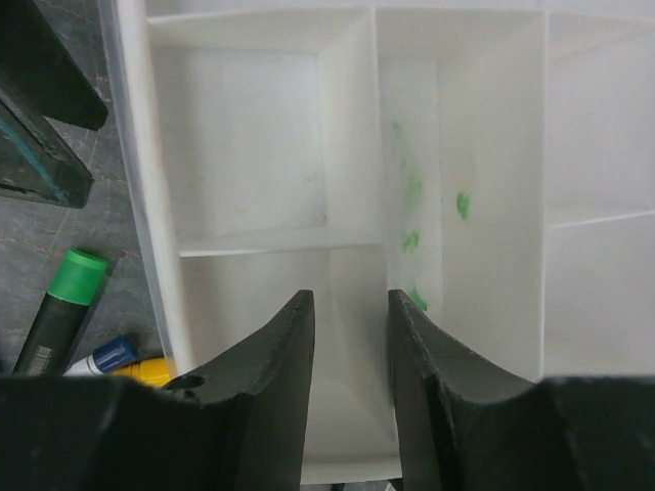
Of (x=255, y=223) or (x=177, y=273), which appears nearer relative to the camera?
(x=177, y=273)

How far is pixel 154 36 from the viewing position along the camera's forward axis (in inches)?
4.88

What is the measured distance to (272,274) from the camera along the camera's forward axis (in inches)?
6.20

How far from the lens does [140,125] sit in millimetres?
117

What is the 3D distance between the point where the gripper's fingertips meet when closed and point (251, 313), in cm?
3.7

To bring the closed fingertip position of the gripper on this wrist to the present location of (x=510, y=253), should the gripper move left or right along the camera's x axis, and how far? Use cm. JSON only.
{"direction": "right", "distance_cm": 5.2}

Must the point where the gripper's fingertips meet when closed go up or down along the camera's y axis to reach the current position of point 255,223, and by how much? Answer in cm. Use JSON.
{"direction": "up", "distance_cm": 2.5}

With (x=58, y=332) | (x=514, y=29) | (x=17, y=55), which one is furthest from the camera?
(x=58, y=332)

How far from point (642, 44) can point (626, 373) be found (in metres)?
0.12

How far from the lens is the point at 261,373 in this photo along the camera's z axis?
7.9 centimetres

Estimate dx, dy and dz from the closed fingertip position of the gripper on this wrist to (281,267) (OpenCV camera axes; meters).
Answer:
(-0.024, -0.010, 0.008)

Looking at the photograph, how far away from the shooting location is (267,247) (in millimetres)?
134

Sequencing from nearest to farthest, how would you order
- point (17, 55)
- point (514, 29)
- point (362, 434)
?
point (514, 29), point (362, 434), point (17, 55)

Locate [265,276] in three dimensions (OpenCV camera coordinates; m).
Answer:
(-0.021, 0.011, 0.157)

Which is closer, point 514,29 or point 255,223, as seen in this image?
point 514,29

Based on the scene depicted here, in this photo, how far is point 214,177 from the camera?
0.14 meters

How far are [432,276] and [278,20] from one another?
0.361ft

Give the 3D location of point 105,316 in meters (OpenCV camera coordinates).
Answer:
(-0.160, 0.052, 0.329)

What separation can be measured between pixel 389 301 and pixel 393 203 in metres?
0.05

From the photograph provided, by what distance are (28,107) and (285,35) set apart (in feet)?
0.26

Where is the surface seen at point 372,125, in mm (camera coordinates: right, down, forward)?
(12, -33, 122)

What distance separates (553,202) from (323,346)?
11.0 centimetres

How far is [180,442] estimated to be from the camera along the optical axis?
0.04m

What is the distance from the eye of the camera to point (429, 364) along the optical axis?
0.08m

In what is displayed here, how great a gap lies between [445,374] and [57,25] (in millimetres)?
336

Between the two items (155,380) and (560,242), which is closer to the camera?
(560,242)

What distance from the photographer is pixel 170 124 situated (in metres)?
0.14
